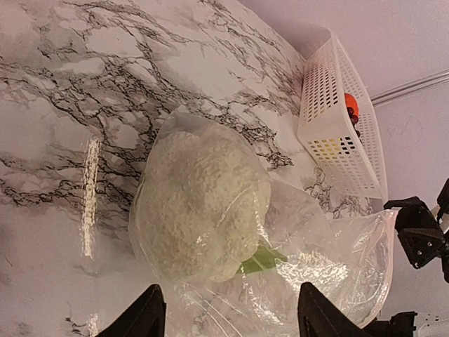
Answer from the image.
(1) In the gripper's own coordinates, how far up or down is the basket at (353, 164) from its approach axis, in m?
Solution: down 0.047
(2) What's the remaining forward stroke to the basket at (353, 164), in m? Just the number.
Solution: 0.264
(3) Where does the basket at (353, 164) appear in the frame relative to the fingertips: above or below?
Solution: above
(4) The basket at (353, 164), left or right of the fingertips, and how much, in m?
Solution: right 0.202
